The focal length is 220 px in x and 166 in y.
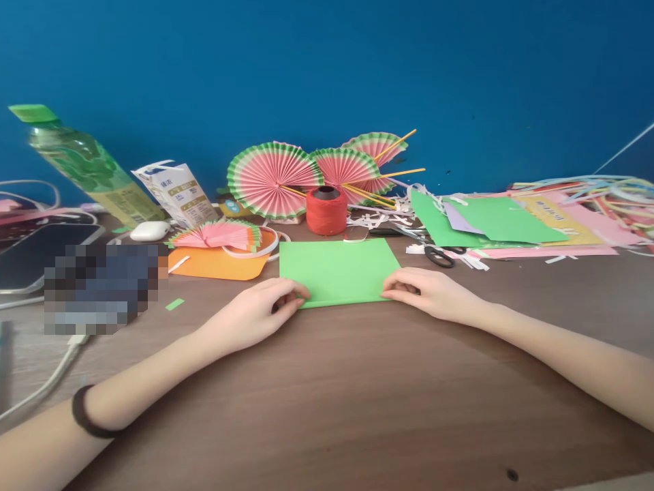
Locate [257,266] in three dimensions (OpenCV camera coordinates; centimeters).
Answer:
(-9.7, 4.0, 31.2)

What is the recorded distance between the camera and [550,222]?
0.380 m

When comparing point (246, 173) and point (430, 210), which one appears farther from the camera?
point (430, 210)

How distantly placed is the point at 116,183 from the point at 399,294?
443 millimetres

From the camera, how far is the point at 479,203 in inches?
17.03

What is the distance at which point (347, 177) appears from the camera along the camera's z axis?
1.191 feet

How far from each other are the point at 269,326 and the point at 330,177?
0.980ft

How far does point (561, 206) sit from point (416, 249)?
355 millimetres

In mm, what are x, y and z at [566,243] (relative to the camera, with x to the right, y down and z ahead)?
(400, -5, 343)

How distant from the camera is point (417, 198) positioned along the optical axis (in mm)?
419

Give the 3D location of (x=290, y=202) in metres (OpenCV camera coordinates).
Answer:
(-0.060, -0.095, 0.371)

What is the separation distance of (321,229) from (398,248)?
13.3cm

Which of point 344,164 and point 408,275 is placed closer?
point 408,275

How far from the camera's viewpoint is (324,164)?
34.2 centimetres

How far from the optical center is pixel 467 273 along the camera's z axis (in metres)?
0.307

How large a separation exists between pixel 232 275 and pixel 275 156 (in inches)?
9.18

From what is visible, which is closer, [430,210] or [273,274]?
[273,274]

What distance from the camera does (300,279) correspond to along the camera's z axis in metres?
0.295

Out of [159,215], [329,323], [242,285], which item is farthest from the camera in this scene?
[159,215]

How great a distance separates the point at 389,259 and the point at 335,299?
0.388ft

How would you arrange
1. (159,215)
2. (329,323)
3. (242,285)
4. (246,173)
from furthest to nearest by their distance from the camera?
1. (159,215)
2. (246,173)
3. (242,285)
4. (329,323)

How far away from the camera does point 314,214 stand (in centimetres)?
34.0

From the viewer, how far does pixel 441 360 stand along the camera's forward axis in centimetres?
21.3
